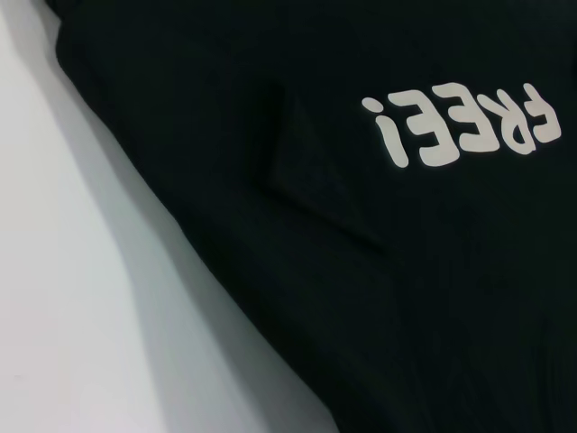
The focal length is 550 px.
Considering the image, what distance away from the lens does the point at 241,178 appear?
250mm

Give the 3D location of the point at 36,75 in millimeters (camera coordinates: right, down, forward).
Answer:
(-106, -62, 239)

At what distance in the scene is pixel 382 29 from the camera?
36.2cm

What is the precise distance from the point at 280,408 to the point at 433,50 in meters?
0.27

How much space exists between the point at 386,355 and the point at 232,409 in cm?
7.0

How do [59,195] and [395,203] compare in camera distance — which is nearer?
[59,195]

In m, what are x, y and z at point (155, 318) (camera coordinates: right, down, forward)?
(-0.048, 0.038, 0.209)

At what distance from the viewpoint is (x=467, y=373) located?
25.0 centimetres

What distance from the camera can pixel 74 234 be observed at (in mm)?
211

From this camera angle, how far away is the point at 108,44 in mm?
255

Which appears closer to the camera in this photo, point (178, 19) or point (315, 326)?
point (315, 326)

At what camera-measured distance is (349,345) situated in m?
0.23

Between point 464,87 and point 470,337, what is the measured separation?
0.592 ft

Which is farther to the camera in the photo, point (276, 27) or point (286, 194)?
point (276, 27)

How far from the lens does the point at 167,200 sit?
230 millimetres

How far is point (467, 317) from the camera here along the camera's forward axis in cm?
26.7

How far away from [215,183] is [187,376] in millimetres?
83

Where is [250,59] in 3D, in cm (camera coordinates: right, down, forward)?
(-1.7, -8.5, 29.3)

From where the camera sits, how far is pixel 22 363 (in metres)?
0.18

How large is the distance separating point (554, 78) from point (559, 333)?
22.3 cm
